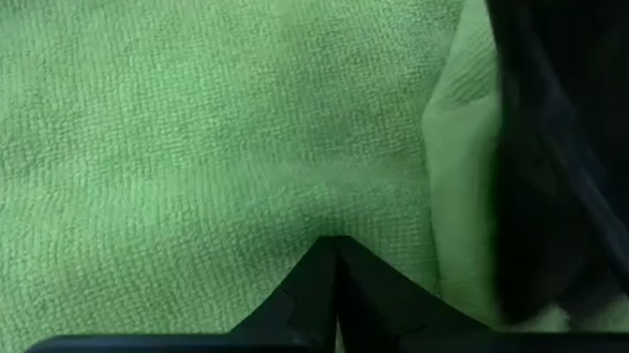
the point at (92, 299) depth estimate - 3.9 inches
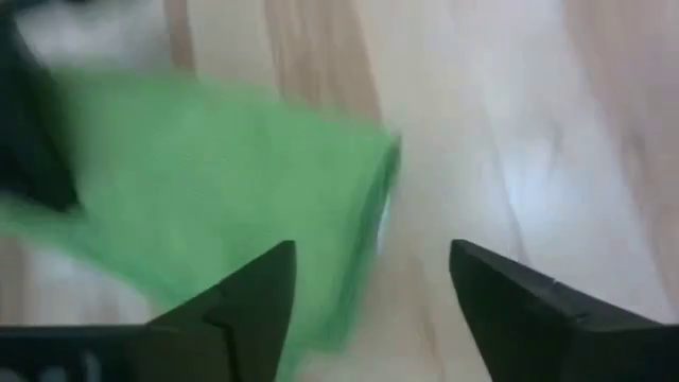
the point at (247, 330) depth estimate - 2.5 inches
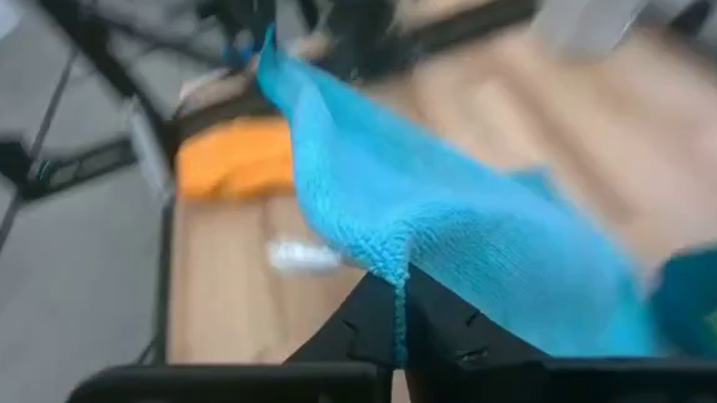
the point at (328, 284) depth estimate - 17.9 inches
